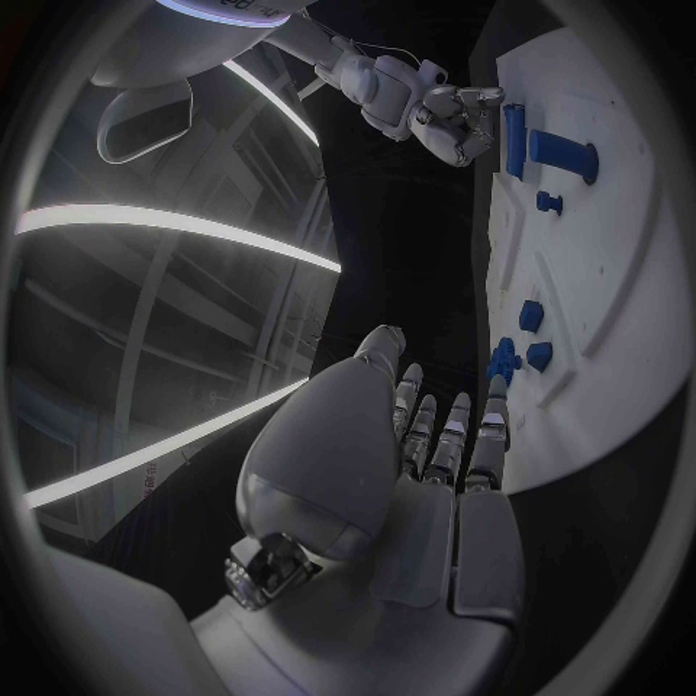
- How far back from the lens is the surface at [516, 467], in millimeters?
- The camera is 134 mm from the surface at [516, 467].
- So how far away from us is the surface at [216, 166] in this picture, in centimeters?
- 157.8 cm from the camera.
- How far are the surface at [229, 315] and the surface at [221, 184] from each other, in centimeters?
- They're about 127.9 cm apart.
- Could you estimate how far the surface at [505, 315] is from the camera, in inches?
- The camera is 8.9 in from the surface at [505, 315].
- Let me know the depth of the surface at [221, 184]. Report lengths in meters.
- Approximately 1.702 m.
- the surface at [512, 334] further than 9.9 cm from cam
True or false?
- True
